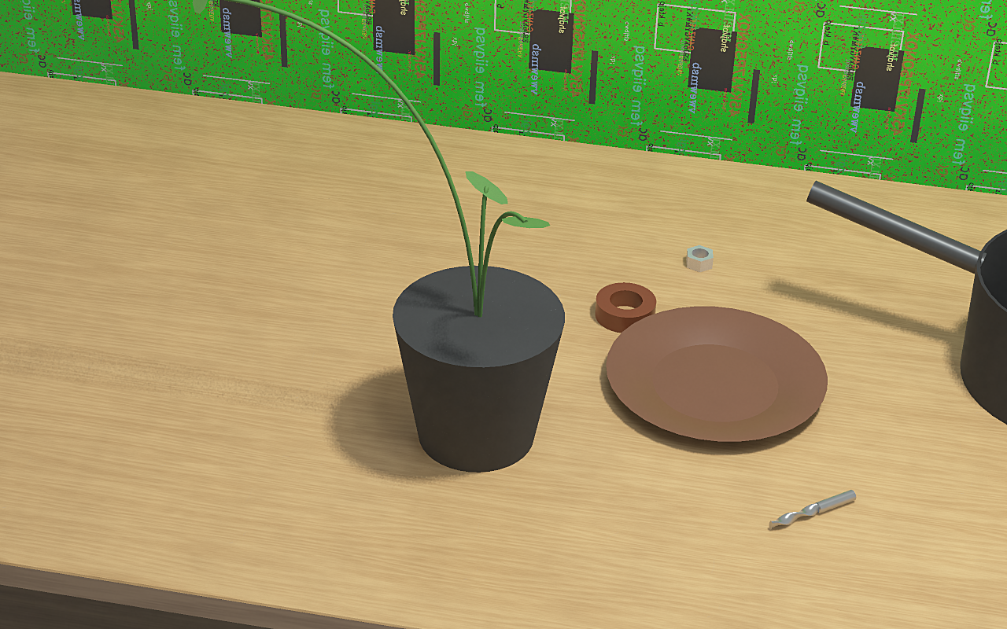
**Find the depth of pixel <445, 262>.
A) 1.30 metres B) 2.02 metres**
B

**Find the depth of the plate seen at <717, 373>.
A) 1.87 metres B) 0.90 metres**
A

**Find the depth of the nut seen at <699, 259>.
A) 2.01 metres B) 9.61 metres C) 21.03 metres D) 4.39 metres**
A

